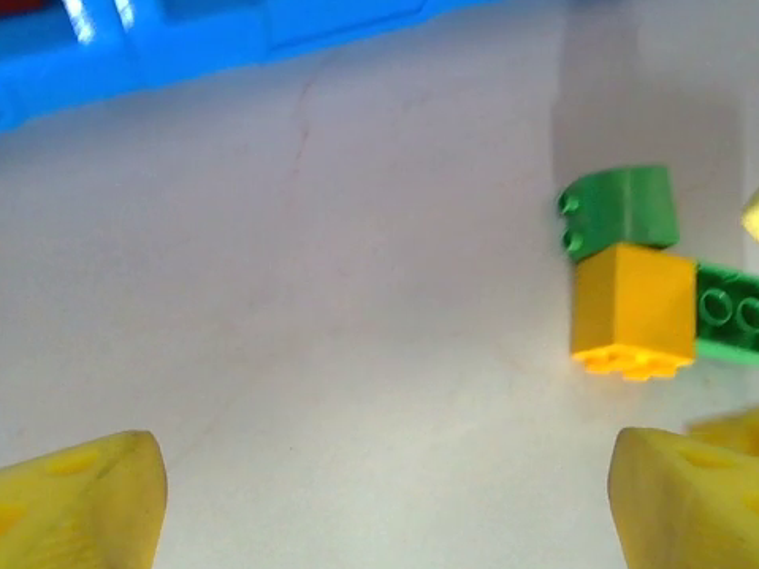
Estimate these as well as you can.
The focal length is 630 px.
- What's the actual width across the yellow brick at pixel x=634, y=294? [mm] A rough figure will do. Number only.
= 42
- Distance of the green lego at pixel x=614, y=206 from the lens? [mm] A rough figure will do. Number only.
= 236
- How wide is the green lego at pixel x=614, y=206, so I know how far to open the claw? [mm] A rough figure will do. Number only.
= 28
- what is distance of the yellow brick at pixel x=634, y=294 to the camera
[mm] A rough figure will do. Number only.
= 219
